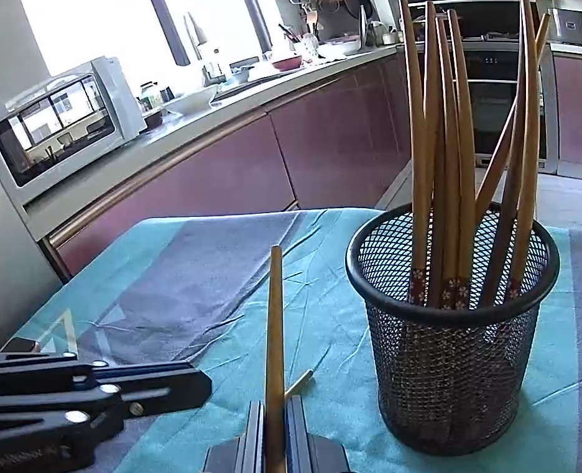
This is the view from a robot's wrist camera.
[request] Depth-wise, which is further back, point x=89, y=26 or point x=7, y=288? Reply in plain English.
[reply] Point x=89, y=26, by depth.
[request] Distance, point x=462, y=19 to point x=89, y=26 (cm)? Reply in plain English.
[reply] My estimate is 198.1 cm.
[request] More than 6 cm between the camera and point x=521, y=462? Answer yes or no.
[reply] Yes.
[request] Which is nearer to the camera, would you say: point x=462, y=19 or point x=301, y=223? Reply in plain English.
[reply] point x=301, y=223
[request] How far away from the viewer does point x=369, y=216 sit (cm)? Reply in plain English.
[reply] Its depth is about 36.3 cm.
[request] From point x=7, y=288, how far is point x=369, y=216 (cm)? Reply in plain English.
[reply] Straight line: 50.4 cm.
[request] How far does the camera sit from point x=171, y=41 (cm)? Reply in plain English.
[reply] It's 157.8 cm away.
